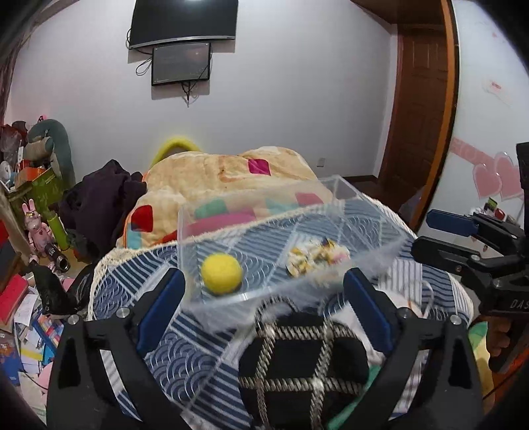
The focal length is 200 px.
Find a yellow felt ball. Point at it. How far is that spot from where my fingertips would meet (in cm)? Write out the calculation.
Where the fingertips would meet: at (264, 267), depth ≈ 13.1 cm
Yellow felt ball: at (221, 273), depth ≈ 21.7 cm
Forward = object depth - fingertip depth = 21.7 - 13.1 = 8.6 cm
Right of the fingertips ≈ -4.8 cm
Down from the fingertips ≈ 3.1 cm
Distance = √(forward² + right² + down²) = √(8.6² + (-4.8)² + 3.1²) = 10.3 cm
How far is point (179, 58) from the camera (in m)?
0.936
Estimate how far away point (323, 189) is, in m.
0.333
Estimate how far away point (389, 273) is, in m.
0.249
